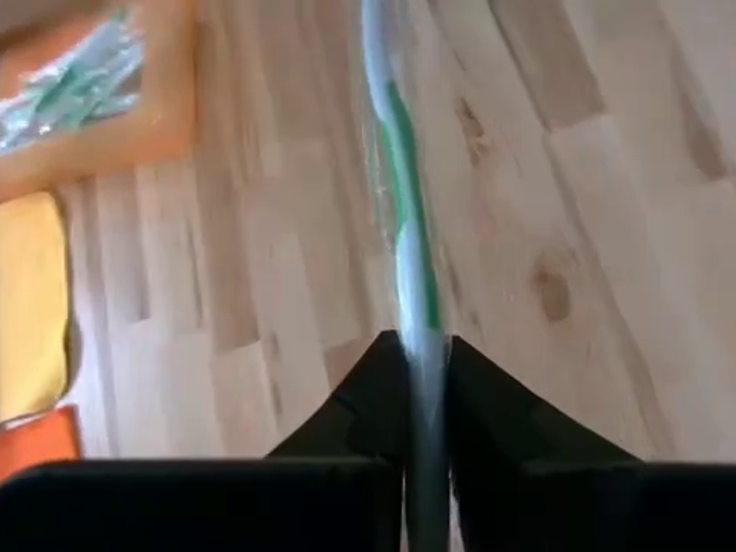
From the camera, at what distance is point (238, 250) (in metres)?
0.38

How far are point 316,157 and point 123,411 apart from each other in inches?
9.76

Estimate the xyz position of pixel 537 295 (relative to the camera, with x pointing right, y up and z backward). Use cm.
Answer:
(10.4, -1.2, -30.2)

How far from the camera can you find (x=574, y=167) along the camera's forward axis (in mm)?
310

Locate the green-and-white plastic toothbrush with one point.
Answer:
(397, 169)

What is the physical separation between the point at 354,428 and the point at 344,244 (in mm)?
291

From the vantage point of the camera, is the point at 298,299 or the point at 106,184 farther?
the point at 106,184

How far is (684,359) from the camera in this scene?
0.27 metres

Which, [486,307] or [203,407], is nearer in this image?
[486,307]

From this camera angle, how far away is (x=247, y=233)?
0.38 meters

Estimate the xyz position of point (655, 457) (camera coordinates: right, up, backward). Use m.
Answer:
(0.156, -0.099, -0.264)

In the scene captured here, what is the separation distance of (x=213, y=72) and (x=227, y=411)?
0.928 feet

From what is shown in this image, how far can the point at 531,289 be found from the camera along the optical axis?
304mm

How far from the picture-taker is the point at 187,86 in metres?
0.42

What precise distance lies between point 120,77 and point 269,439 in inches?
12.83

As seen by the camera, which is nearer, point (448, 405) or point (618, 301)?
point (448, 405)

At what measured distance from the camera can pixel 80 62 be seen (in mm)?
432

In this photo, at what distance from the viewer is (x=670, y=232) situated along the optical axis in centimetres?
28.3
